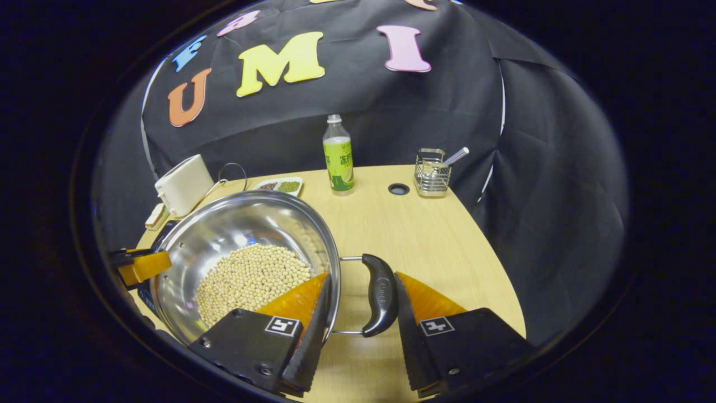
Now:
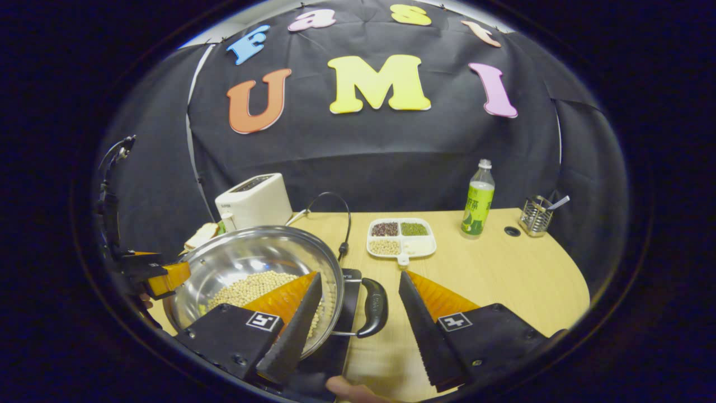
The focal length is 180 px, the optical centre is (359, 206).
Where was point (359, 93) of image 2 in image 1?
[260, 75]
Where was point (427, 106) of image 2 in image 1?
[321, 74]
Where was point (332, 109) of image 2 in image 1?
[238, 94]
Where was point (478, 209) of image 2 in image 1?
[332, 164]
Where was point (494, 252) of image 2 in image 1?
[356, 208]
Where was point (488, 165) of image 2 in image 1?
[336, 120]
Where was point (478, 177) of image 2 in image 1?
[329, 132]
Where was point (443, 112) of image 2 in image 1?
[337, 76]
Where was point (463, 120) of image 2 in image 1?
[358, 79]
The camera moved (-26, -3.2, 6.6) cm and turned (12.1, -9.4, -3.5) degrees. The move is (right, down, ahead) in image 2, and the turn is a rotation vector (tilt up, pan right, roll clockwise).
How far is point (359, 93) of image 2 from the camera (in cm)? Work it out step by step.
In image 1: (260, 75)
Lens distortion: too large to triangulate
Estimated depth ~ 51.6 cm
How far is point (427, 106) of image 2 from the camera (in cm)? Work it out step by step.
In image 1: (321, 74)
Lens distortion: too large to triangulate
Estimated depth ~ 50.8 cm
